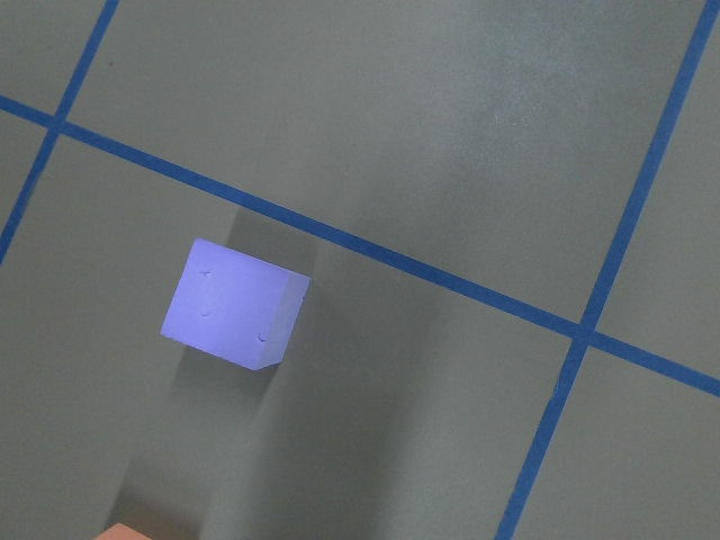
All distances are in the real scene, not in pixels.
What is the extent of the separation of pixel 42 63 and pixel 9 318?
0.635 feet

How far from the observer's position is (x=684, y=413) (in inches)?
12.83

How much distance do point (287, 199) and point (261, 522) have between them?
21.9cm

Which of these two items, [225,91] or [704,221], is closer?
[704,221]

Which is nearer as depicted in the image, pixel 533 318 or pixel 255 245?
pixel 533 318

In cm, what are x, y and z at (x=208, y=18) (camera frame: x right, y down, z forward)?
(-11.1, -18.4, 38.1)

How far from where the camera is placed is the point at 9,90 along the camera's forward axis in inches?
15.47

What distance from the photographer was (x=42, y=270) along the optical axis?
0.378 metres

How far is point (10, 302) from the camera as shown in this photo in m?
0.379

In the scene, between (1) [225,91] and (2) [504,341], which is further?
(1) [225,91]

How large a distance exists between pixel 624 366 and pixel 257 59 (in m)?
0.327

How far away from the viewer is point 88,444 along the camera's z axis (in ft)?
1.193

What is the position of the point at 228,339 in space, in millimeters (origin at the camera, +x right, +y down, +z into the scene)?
(-75, 41, 298)

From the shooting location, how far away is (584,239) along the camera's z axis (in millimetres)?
341

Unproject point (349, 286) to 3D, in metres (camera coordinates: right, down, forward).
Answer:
(-0.007, 0.012, 0.354)

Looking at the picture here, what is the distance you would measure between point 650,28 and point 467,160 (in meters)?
0.151

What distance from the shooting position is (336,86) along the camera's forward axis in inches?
14.45

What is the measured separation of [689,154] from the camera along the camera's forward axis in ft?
1.112

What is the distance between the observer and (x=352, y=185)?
360 mm

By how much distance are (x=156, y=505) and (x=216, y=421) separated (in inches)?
2.79

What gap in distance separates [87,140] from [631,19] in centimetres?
39.4
